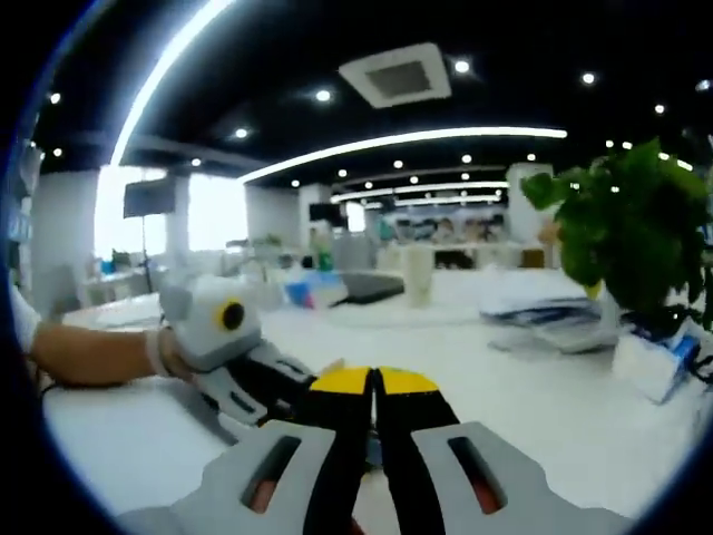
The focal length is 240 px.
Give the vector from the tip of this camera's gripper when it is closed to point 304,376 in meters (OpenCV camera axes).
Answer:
(-0.065, 0.042, 0.047)

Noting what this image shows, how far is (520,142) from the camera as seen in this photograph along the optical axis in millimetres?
3693

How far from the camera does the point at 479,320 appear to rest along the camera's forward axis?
1.250 feet

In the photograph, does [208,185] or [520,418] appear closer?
[520,418]

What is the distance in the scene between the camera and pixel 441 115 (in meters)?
3.122

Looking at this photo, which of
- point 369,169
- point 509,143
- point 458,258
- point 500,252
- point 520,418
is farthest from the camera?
point 369,169

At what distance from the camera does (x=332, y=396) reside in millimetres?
76

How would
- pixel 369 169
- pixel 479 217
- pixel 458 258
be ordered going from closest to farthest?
pixel 458 258 < pixel 479 217 < pixel 369 169

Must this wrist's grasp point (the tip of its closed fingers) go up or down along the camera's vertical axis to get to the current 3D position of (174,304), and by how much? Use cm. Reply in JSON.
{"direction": "up", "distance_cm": 2.1}

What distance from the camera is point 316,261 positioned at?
0.984 m

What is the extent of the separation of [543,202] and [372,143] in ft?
13.484

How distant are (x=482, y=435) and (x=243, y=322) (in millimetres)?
177

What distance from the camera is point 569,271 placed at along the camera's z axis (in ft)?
0.915

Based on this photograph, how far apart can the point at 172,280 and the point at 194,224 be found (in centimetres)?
479.4

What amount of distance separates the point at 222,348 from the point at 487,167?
18.820 ft

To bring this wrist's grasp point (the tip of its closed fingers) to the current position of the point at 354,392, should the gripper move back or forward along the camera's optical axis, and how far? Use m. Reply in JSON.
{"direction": "back", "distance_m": 0.049}

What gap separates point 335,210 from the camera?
13.724 feet

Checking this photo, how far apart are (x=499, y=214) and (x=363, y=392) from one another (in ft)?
18.356

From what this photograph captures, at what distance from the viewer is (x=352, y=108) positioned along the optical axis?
2.960 m

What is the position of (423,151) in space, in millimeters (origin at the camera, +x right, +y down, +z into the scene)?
(1187, -2375, 4738)

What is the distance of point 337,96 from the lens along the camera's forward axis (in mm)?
2619

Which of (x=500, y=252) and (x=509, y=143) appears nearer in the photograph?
(x=500, y=252)

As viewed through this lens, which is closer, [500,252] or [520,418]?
[520,418]

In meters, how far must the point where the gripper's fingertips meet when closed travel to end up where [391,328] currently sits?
0.270

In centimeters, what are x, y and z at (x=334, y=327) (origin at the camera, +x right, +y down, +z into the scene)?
(-6.2, 12.1, 40.7)

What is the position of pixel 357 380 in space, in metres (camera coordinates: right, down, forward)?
(-0.005, 0.051, 0.090)

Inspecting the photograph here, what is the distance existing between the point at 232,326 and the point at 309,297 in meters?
0.345
